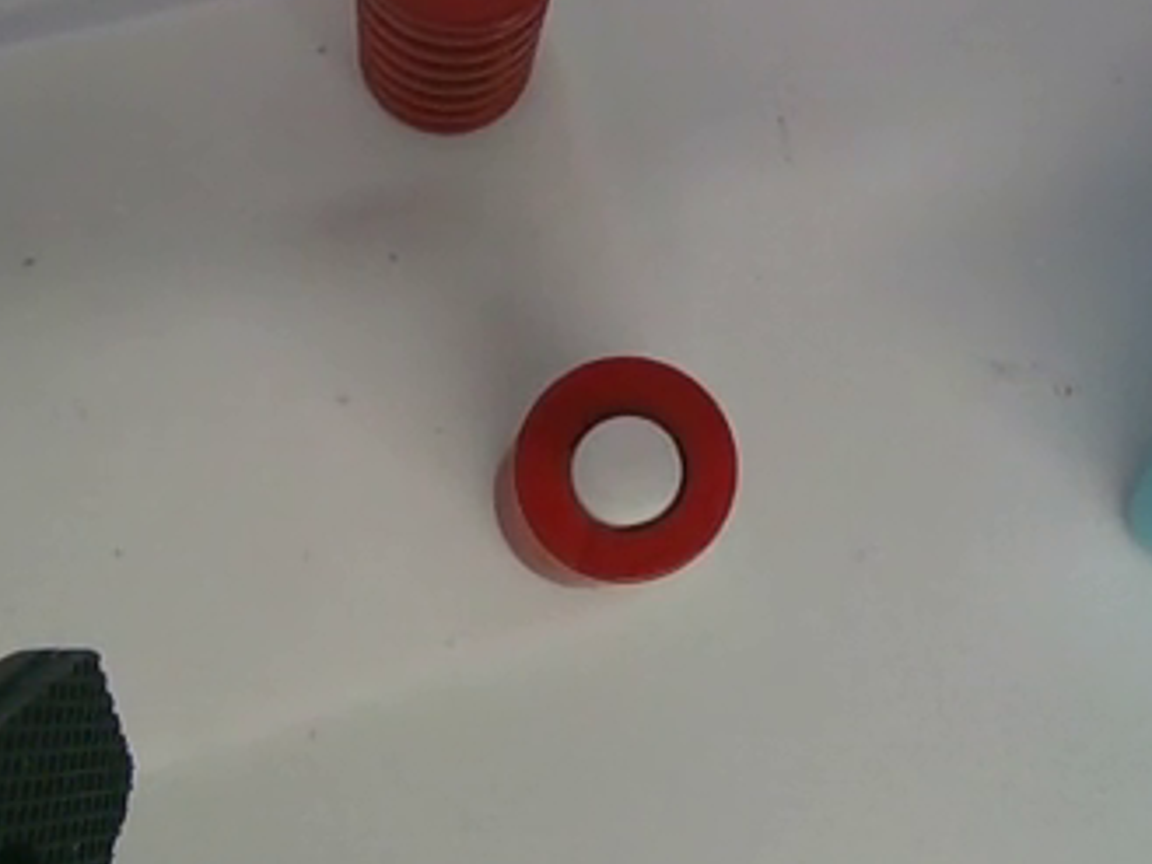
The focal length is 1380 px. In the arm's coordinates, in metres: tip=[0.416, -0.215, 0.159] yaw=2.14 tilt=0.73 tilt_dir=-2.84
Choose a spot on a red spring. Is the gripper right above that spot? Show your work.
Red spring: at (625, 466)
Going straight down, the gripper lands at: (548, 669)
Gap right in the picture ≈ 0.002 m
Gap up in the picture ≈ 0.027 m
Picture right, in the arm's axes = (cos(yaw), sin(yaw)) = (cos(2.14), sin(2.14)) = (-0.539, 0.842)
Picture up, in the arm's axes = (-sin(yaw), cos(yaw)) = (-0.842, -0.539)
Move = gap right · picture right + gap up · picture up = 0.002 · (-0.539, 0.842) + 0.027 · (-0.842, -0.539) = (-0.024, -0.013) m
Goal = tip + move = (0.416, -0.215) + (-0.024, -0.013) = (0.392, -0.228) m
Length of the move = √((-0.024)² + (-0.013)²) = 0.027 m
Lined up (within 0.02 m)? 0.027 ≥ 0.02, so no
